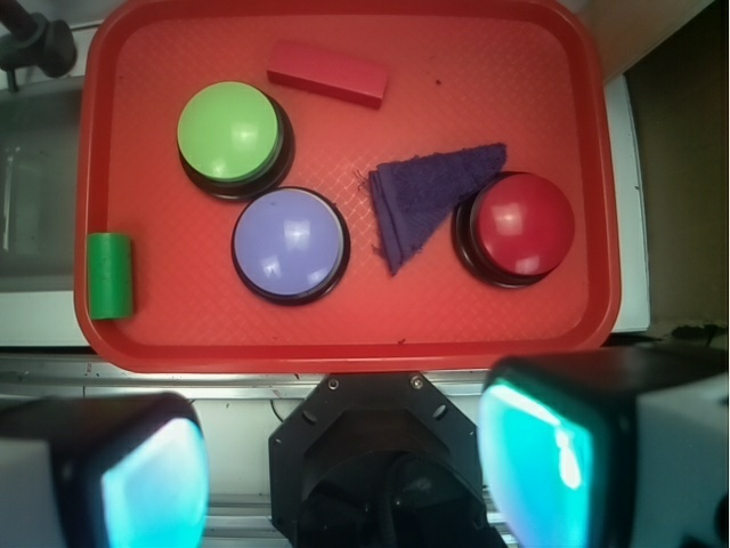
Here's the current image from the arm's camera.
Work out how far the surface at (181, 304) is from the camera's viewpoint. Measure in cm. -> approx. 28.1 cm
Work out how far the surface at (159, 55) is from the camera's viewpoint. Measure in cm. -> approx. 28.9 cm
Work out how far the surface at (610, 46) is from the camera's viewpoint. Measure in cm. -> approx. 27.4 cm
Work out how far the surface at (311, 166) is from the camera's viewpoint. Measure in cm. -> approx. 28.9 cm
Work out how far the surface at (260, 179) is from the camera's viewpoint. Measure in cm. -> approx. 27.0 cm
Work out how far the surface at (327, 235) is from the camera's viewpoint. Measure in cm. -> approx. 25.5 cm
